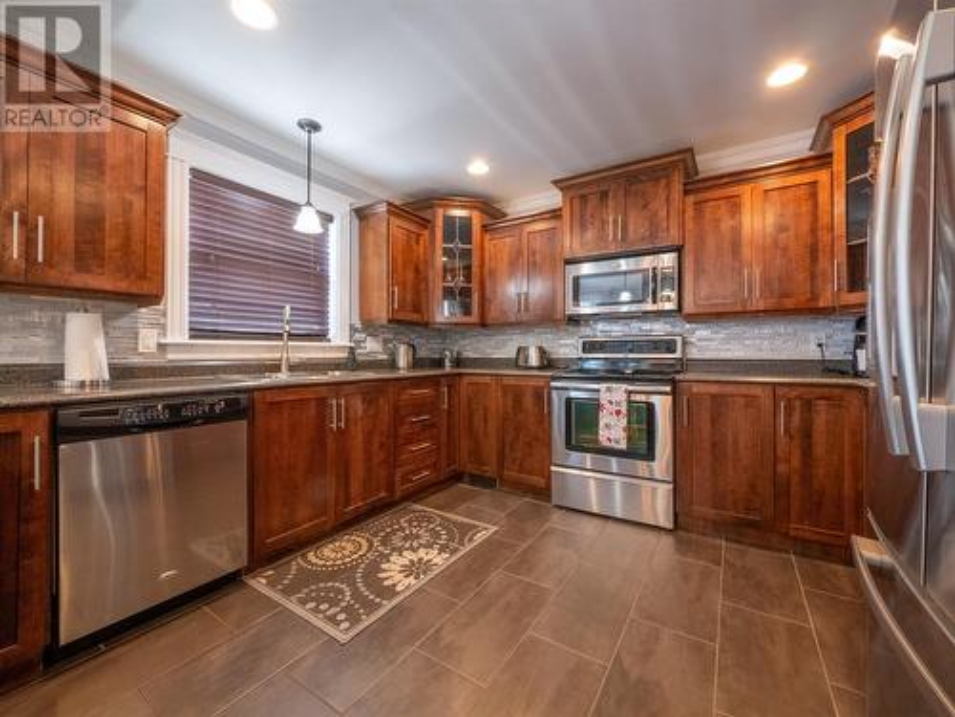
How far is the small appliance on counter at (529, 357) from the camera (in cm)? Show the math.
Edges: (514, 357), (548, 357)
Actual size ≈ 30.5 cm
Size in the image = 548 - 514 = 34 px
Focal length ≈ 400 px
Distance from the camera = focal length · actual size / size in the image = 400 · 30.5 / 34 = 358.8 cm
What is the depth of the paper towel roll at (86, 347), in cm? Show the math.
Edges: (85, 312), (87, 382)
Actual size ≈ 31.7 cm
Size in the image = √((87 - 85)² + (382 - 312)²) = 70 px
Distance from the camera = focal length · actual size / size in the image = 400 · 31.7 / 70 = 181.1 cm
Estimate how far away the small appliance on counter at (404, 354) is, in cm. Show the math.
Edges: (405, 341), (404, 371)
Actual size ≈ 26.9 cm
Size in the image = √((405 - 404)² + (371 - 341)²) = 30 px
Distance from the camera = focal length · actual size / size in the image = 400 · 26.9 / 30 = 358.7 cm
